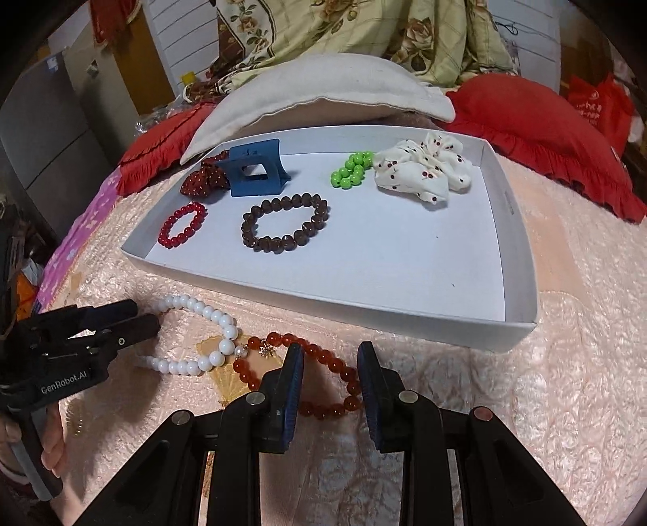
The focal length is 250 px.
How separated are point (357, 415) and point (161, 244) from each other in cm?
25.3

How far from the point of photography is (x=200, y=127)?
1.069 feet

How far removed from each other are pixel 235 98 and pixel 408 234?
36.2cm

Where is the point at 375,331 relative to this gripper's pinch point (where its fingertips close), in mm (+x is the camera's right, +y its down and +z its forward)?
(26, -13, 2)

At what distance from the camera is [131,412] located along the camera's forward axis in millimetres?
123

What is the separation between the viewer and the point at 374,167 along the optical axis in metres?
0.201

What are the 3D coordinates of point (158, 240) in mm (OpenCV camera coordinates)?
(-181, -50, 223)

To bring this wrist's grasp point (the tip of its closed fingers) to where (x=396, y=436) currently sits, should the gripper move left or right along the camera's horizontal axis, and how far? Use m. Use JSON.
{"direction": "right", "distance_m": 0.021}

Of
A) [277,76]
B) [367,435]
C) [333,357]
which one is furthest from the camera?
[277,76]

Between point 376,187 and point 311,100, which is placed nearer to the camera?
point 376,187

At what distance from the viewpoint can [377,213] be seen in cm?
18.4

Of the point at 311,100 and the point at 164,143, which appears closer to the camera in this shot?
the point at 311,100

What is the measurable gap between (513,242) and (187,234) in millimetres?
275

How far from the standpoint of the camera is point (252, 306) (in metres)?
0.155

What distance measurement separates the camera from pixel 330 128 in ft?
0.784

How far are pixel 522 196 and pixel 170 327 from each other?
0.330 meters

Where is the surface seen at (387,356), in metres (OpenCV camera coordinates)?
(0.032, 0.036, 0.123)

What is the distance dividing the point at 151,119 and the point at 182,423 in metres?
1.063

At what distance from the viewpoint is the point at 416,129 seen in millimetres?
207

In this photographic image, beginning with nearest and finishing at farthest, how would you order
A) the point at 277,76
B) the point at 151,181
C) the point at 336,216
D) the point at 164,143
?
the point at 336,216 < the point at 277,76 < the point at 164,143 < the point at 151,181

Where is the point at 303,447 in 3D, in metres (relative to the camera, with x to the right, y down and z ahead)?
(-0.011, 0.078, 0.104)

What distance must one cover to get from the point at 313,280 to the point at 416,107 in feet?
0.740

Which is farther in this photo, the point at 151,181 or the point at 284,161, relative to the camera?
the point at 151,181

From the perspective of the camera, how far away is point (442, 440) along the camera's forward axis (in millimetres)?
55

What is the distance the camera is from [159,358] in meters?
0.144

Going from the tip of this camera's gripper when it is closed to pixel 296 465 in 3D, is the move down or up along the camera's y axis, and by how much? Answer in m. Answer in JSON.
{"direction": "down", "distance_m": 0.051}

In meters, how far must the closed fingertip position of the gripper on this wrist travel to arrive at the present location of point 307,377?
0.016
